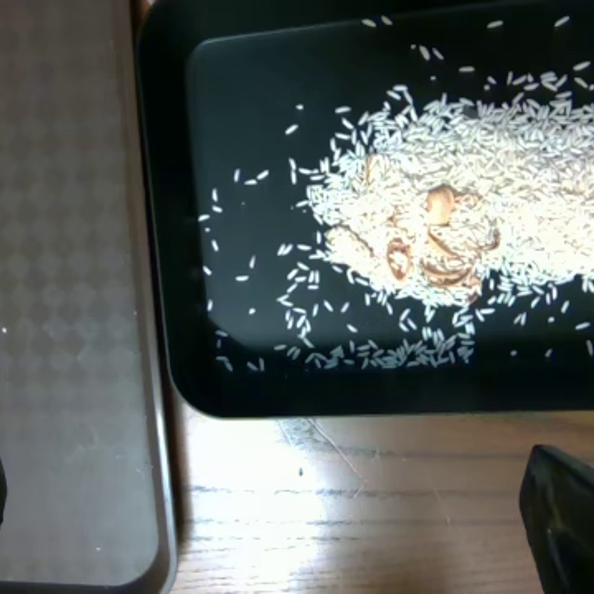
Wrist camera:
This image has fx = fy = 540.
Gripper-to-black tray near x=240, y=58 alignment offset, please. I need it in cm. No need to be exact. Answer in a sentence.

Depth aside, aligning with the black tray needs a move of 1 cm left and 7 cm up.

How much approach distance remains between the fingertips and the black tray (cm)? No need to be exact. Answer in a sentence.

The forward offset of the black tray from the gripper's fingertips along the approach axis is 21 cm.

